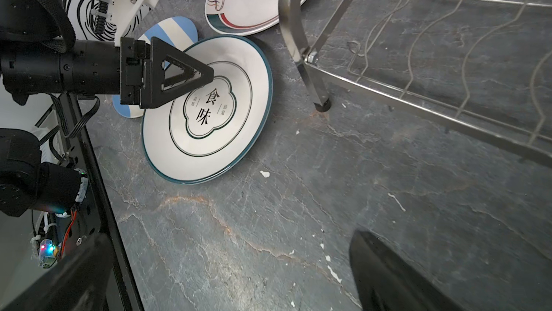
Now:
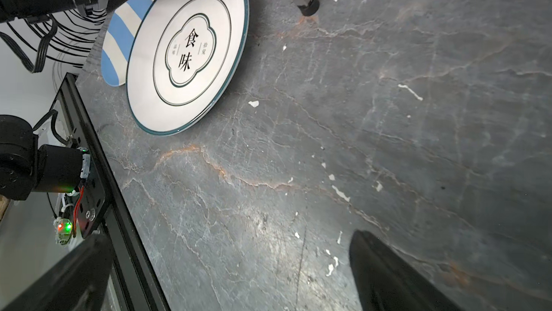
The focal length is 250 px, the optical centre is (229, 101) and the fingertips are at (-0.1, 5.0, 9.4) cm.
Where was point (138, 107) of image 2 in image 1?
[151, 147]
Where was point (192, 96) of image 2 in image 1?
[206, 150]
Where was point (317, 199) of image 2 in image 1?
[314, 275]
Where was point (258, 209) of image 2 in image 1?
[259, 273]
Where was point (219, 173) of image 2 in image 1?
[225, 230]
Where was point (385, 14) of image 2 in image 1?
[382, 131]
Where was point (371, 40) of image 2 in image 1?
[370, 149]
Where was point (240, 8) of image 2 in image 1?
[264, 88]
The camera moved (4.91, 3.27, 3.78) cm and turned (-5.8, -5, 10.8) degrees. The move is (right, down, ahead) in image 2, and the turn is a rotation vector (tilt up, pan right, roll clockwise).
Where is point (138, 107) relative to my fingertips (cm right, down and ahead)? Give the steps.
Same point in image 1: (151, 147)
Lens distortion: small
With the camera's turn undone = (151, 147) rotated by (5.8, 5, -10.8) degrees = (182, 132)
Disparity in x = 182 - 138 = 44 px
Pixels from centre = 182 - 229 = -47 px
Depth = (focal length * move right - pixels from centre * move ahead) / disparity = (250 * 4.91 - (-47) * 3.78) / 44 = (1227.5 - (-177.66)) / 44 = 1405.16 / 44 = 31.9 cm
Right of the camera = (x - centre x) * depth / focal length = (138 - 229) * 31.9 / 250 = -11.6 cm
Down from the camera = (y - centre y) * depth / focal length = (107 - 101) * 31.9 / 250 = 0.8 cm
From the fingertips = (right, down, depth) - fingertips = (-11.6, 0.8, 31.9) - (-0.1, 5.0, 9.4) = (-11.5, -4.2, 22.5) cm
Is that point where the fingertips would close? no
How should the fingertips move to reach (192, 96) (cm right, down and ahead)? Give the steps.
Same point in image 1: (206, 150)
Lens distortion: small
With the camera's turn undone = (206, 150) rotated by (5.8, 5, -10.8) degrees = (235, 126)
Disparity in x = 235 - 192 = 43 px
Pixels from centre = 235 - 229 = 6 px
Depth = (focal length * move right - pixels from centre * move ahead) / disparity = (250 * 4.91 - 6 * 3.78) / 43 = (1227.5 - 22.68) / 43 = 1204.82 / 43 = 28.0 cm
Right of the camera = (x - centre x) * depth / focal length = (192 - 229) * 28.0 / 250 = -4.1 cm
Down from the camera = (y - centre y) * depth / focal length = (96 - 101) * 28.0 / 250 = -0.6 cm
From the fingertips = (right, down, depth) - fingertips = (-4.1, -0.6, 28.0) - (-0.1, 5.0, 9.4) = (-4.0, -5.6, 18.6) cm
Is that point where the fingertips would close? no
